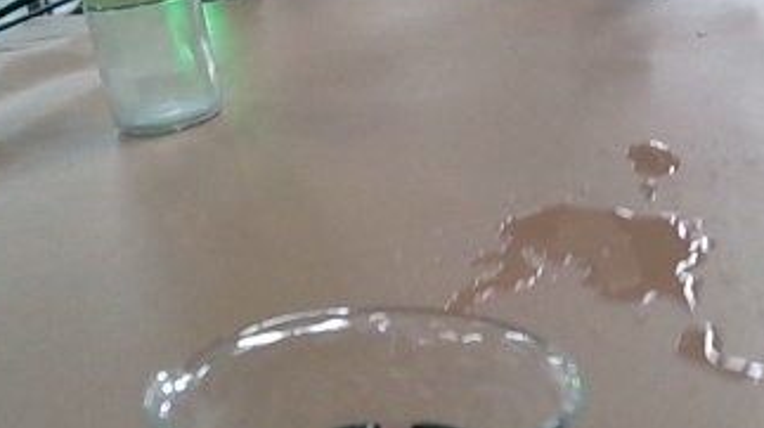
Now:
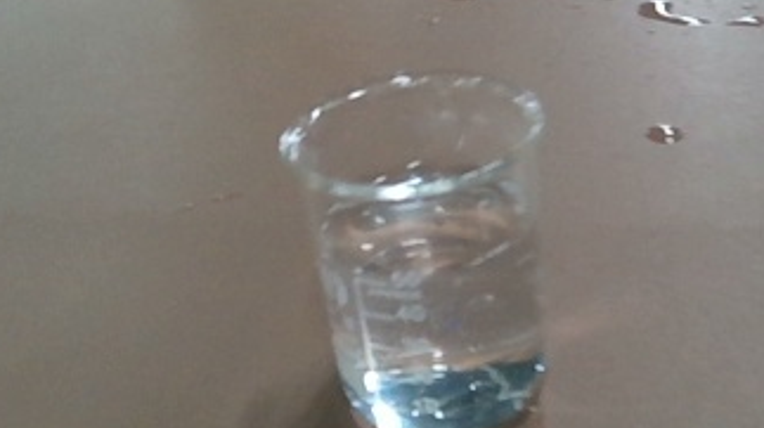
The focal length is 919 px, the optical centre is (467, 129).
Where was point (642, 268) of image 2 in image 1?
out of view
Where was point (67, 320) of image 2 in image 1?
out of view
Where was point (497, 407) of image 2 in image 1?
out of view
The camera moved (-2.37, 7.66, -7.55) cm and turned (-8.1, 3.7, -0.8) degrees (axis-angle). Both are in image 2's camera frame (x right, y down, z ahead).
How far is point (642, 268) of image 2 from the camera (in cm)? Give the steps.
In image 1: out of view, so can't triangulate
Estimated depth ≈ 22.5 cm
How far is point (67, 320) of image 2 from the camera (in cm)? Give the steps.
In image 1: out of view, so can't triangulate
Estimated depth ≈ 22.7 cm
